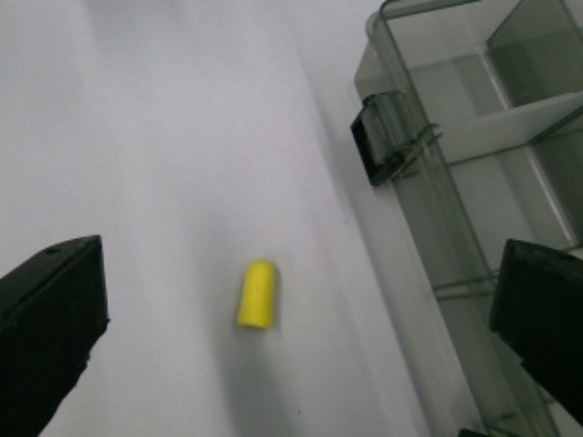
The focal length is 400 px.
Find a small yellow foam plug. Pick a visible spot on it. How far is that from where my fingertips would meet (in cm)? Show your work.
Where the fingertips would meet: at (289, 241), depth ≈ 11.2 cm
Small yellow foam plug: at (257, 294), depth ≈ 14.1 cm
Ahead = object depth - fingertip depth = 14.1 - 11.2 = 2.9 cm
Right of the fingertips ≈ -0.9 cm
Down from the fingertips ≈ 2.0 cm
Straight-line distance = √(ahead² + right² + down²) = √(2.9² + (-0.9)² + 2.0²) = 3.6 cm
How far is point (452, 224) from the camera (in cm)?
12.0
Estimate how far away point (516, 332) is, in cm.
7.9
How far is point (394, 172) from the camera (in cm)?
14.5
